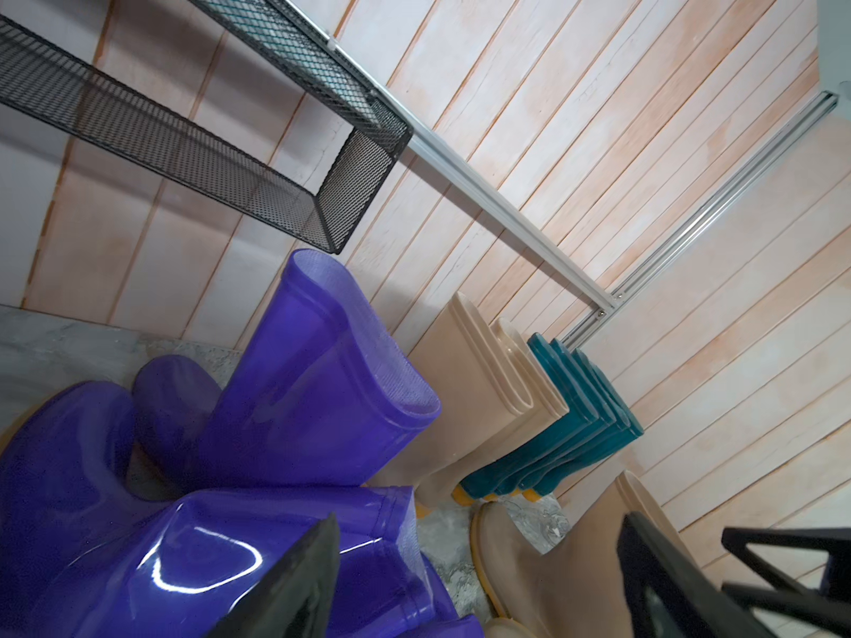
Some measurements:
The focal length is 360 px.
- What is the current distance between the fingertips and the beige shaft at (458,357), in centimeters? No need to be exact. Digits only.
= 31
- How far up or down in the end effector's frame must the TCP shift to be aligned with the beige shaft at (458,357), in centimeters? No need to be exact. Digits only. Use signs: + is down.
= 13
